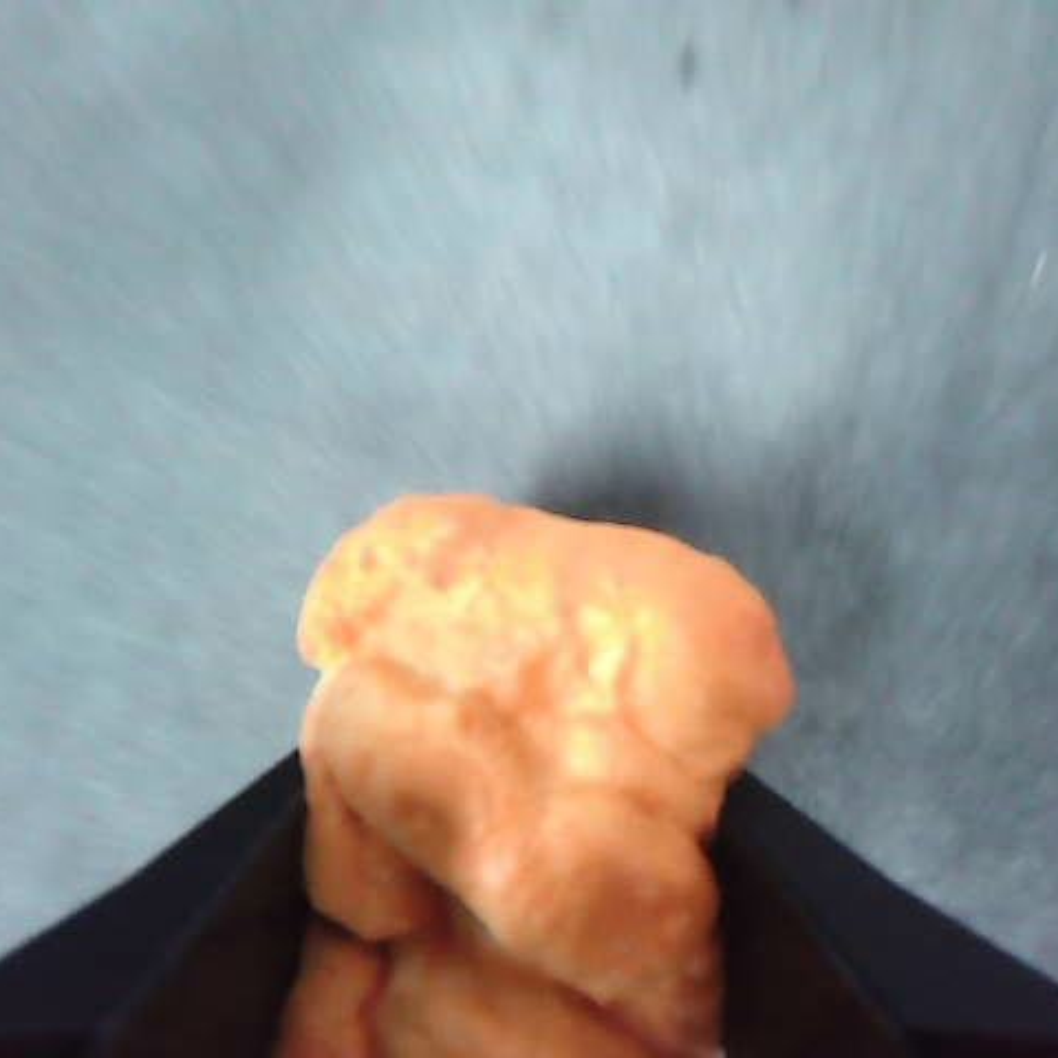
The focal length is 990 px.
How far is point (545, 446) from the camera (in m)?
0.160
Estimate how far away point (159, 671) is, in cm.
16.6
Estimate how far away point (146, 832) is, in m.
0.162
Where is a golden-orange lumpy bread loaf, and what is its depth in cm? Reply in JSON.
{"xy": [549, 688], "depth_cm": 9.2}
